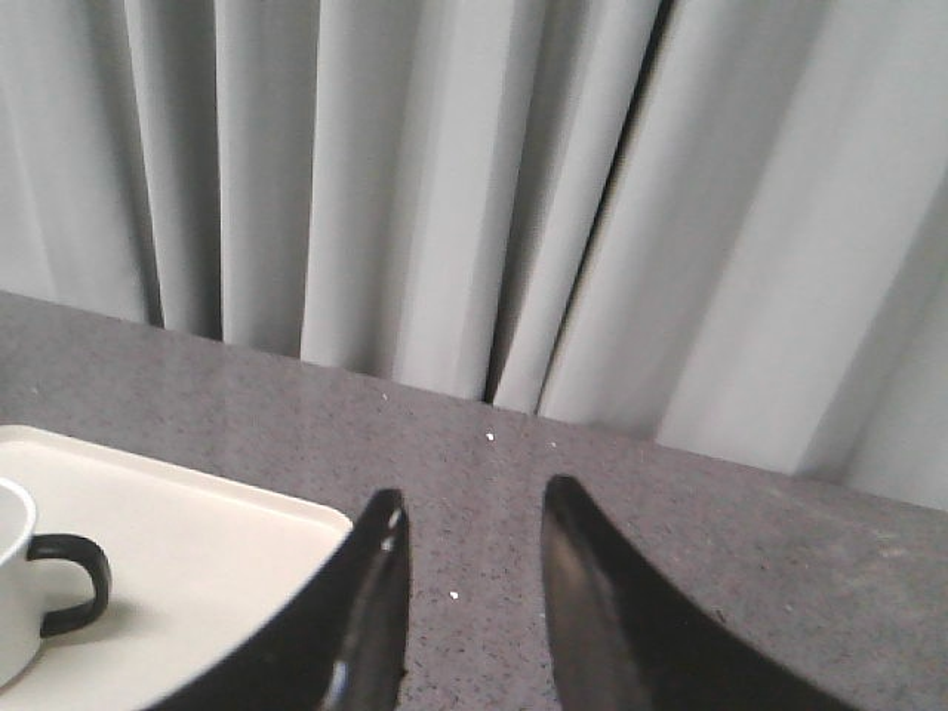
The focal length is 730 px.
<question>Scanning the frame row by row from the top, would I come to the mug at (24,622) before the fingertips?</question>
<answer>no</answer>
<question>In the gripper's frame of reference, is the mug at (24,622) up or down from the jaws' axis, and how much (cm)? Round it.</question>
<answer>20 cm down</answer>
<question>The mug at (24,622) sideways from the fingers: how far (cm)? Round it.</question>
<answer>23 cm left</answer>
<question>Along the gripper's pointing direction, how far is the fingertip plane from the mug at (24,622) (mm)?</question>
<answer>204 mm</answer>
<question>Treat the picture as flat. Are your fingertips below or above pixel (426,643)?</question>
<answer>above</answer>
